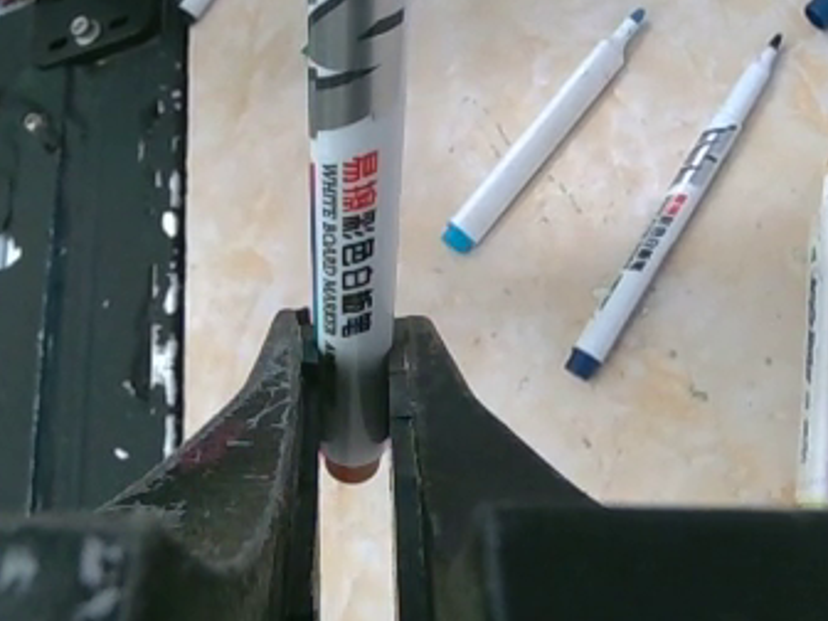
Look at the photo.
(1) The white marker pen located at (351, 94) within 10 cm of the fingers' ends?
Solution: yes
